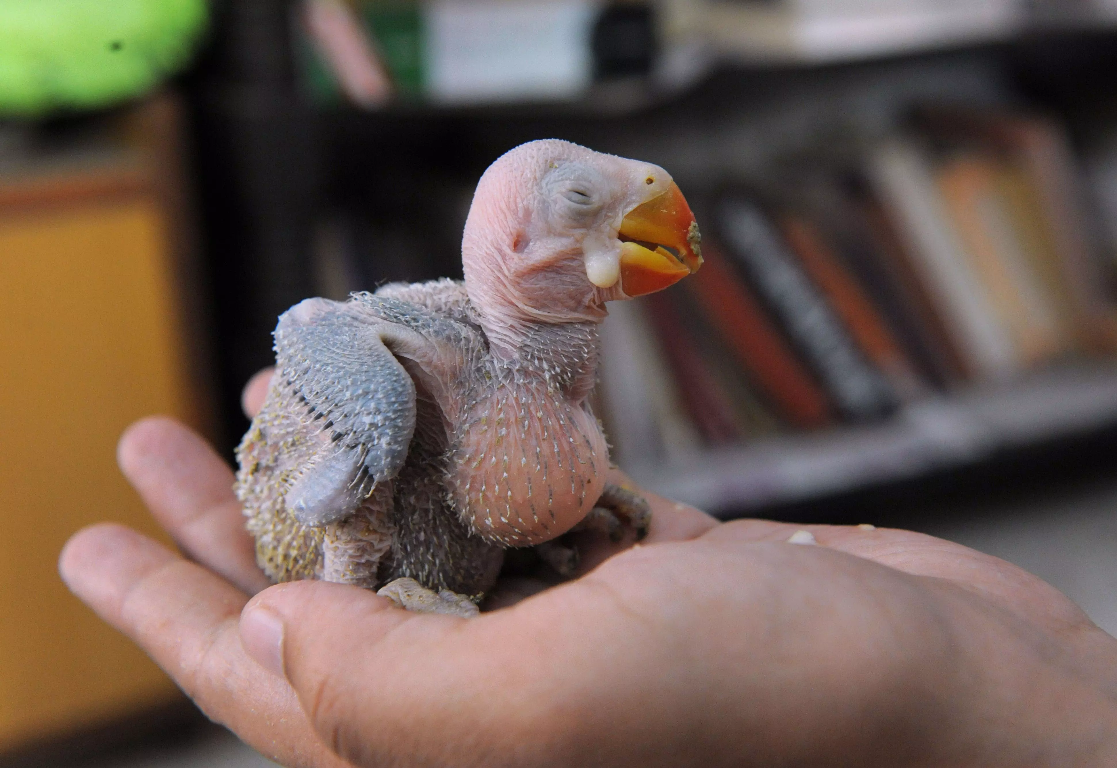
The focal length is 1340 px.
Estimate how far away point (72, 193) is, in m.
0.772
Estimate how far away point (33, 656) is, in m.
0.817
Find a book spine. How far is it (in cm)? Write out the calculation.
Pixel: (941, 259)
Opposite edges: (885, 145), (999, 376)
Size in pixels = √((999 − 885)² + (376 − 145)²) = 258 px
Real size ≈ 20.0 cm
Distance from the camera = focal length × real size / size in pixels = 1340 × 20.0 / 258 = 103.9 cm
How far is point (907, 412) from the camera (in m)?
1.019
